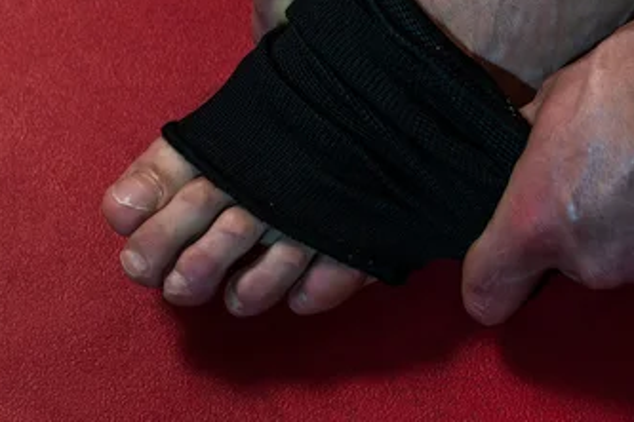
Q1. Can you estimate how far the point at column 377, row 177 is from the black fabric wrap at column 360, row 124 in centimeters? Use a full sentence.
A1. Taking depth into account, the black fabric wrap at column 360, row 124 and the point at column 377, row 177 are 2.0 cm apart.

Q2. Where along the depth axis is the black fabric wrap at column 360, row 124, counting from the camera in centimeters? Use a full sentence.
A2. The black fabric wrap at column 360, row 124 appears at a camera distance of 66.4 cm.

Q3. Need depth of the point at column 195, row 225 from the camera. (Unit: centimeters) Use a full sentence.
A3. From the look of it, the point at column 195, row 225 is 68.2 cm from the camera.

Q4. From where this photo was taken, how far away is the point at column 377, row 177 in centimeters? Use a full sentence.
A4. The camera sees the point at column 377, row 177 at a depth of 66.6 cm.

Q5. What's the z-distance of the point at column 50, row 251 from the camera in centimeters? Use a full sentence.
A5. From where the picture was taken, the point at column 50, row 251 is about 69.4 cm away.

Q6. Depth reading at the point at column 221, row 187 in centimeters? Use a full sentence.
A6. Measured from the camera, the point at column 221, row 187 is 67.9 cm away.

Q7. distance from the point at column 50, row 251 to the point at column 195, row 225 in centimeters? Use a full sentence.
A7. The real-world distance between the point at column 50, row 251 and the point at column 195, row 225 is approximately 5.9 cm.

